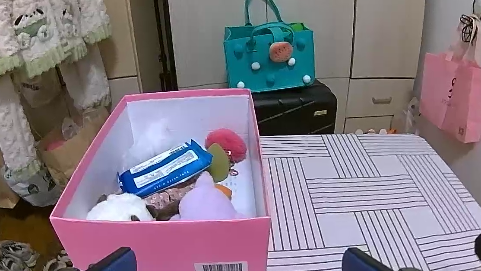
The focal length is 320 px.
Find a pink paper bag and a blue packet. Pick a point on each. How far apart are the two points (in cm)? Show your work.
Pink paper bag: pixel (451, 102), depth ≈ 91.7 cm
Blue packet: pixel (178, 164), depth ≈ 41.4 cm
Gap across the image ≈ 85.8 cm
Depth gap = 91.7 − 41.4 = 50.3 cm
Total distance = √(gap across the image² + depth gap²) = √(85.8² + 50.3²) = 99.5 cm
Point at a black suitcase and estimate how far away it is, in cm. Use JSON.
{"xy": [300, 110], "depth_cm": 103.8}
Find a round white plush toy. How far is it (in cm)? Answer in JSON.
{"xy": [118, 207], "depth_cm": 32.2}
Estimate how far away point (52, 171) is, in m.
1.052
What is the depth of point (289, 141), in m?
0.560
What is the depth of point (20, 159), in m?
0.816
